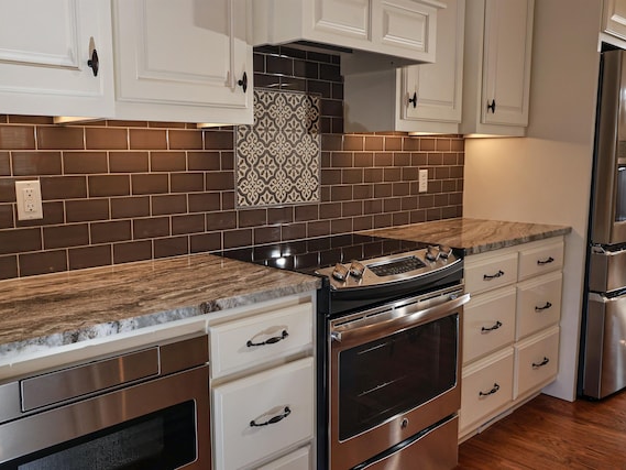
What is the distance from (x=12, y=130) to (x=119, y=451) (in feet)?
3.18

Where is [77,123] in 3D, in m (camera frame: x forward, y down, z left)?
(1.78, -0.35, 0.74)

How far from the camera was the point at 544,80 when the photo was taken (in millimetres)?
3046

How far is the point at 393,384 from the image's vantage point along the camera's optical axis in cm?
204

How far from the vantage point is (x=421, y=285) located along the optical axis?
2.06 m

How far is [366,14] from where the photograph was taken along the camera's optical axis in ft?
6.64

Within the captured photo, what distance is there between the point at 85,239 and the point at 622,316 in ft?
8.90

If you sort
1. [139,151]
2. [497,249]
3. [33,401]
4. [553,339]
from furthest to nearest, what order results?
1. [553,339]
2. [497,249]
3. [139,151]
4. [33,401]

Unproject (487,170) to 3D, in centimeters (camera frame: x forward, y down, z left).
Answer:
(329, -37, -99)

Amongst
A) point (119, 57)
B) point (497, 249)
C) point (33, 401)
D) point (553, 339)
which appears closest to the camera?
point (33, 401)

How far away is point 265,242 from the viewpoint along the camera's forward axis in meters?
2.39

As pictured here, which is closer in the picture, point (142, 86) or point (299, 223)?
point (142, 86)

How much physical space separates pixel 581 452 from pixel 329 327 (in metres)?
1.50

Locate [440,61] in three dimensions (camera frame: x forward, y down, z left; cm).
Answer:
(264, -79, -58)

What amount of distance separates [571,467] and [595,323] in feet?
2.98

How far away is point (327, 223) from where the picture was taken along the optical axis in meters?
2.64

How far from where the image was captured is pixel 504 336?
2.65m

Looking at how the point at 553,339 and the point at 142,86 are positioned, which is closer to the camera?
the point at 142,86

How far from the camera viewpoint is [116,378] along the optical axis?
1284mm

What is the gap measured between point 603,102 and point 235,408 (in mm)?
2420

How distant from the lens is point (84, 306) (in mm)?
1391

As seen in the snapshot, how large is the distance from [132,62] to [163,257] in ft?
2.40

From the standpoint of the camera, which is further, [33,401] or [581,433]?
[581,433]
